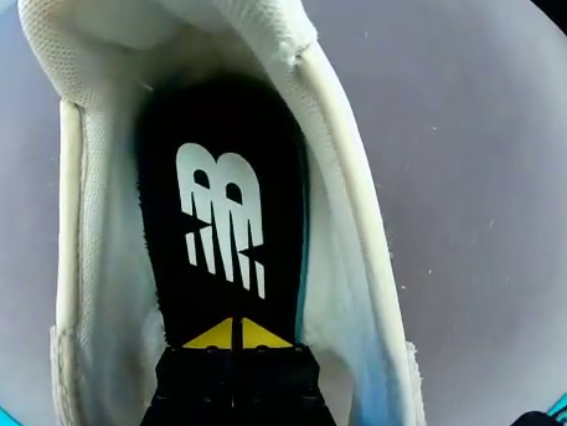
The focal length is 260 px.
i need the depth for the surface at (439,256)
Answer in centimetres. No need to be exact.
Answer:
13 cm
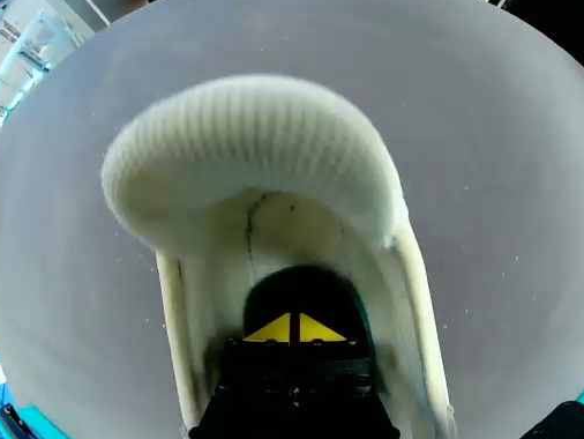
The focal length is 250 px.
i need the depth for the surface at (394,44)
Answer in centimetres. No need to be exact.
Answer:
15 cm
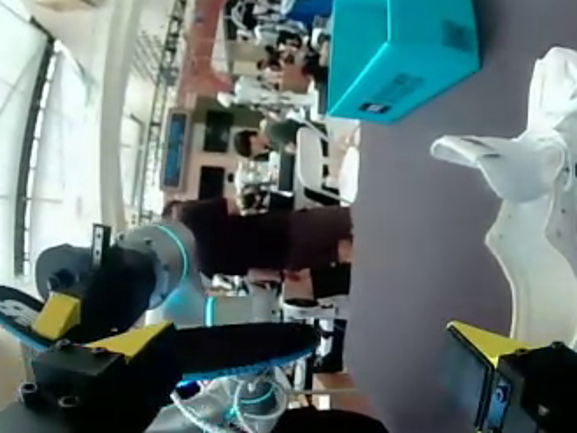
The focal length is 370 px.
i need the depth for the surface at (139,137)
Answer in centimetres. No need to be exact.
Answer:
688 cm
